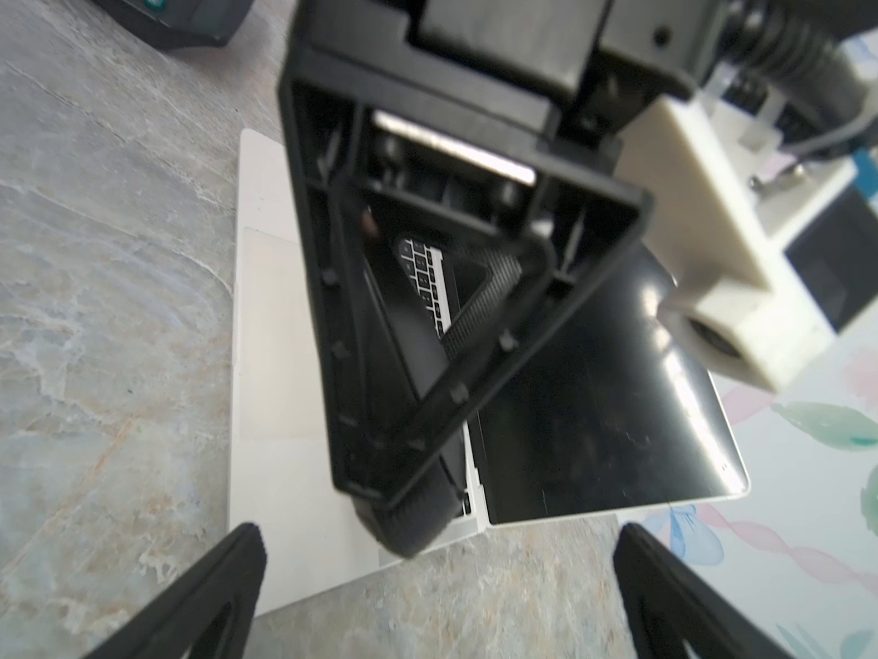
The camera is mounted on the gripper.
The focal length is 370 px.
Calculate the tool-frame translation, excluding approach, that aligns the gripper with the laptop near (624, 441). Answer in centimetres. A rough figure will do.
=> It's 15 centimetres right and 13 centimetres down in the gripper's frame.
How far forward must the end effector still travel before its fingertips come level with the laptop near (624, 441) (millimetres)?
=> 183 millimetres or so.
